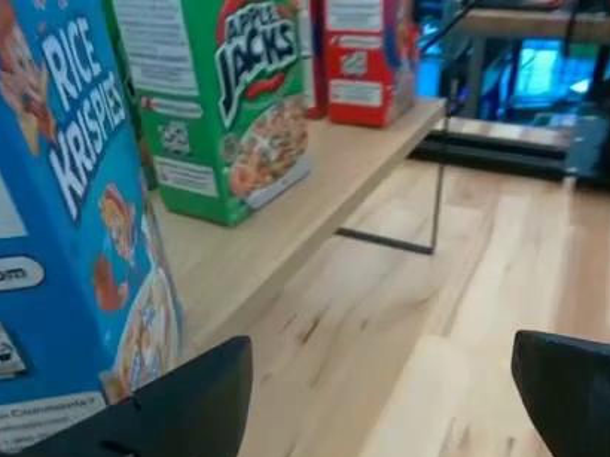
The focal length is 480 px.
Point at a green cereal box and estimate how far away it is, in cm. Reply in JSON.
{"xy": [210, 51], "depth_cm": 18.2}
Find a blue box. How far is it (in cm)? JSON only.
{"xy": [20, 310], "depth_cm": 10.0}
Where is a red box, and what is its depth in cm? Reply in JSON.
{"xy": [372, 54], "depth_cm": 29.9}
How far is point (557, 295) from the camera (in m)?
0.42
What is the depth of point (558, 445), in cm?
8.9
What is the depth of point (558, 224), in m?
0.51
